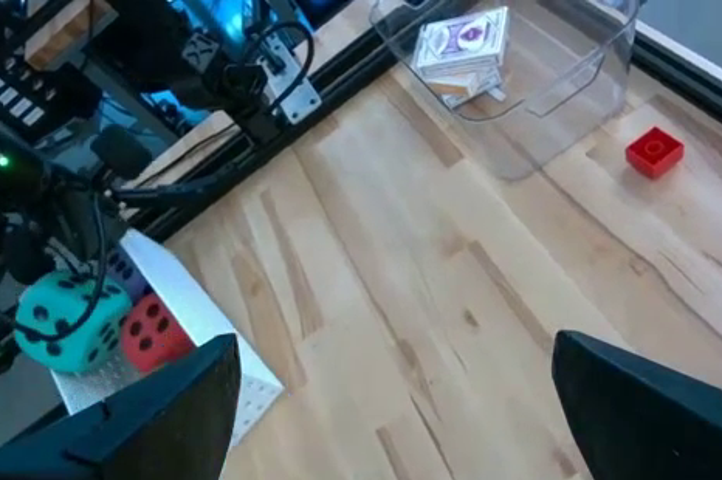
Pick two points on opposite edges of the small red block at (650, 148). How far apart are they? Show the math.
True size ≈ 3.6 cm
Opposite edges: (640, 138), (669, 167)
Size in the image = √((669 - 640)² + (167 - 138)²) = 41 px
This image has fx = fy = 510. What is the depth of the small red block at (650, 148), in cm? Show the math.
Distance = focal length · true size / size in the image = 510 · 3.6 / 41 = 44.8 cm
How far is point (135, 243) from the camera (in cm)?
59.1
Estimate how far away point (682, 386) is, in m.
0.077
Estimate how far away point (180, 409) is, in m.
0.077
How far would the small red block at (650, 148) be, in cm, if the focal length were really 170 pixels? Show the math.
Distance = focal length · true size / size in the image = 170 · 3.6 / 41 = 14.9 cm
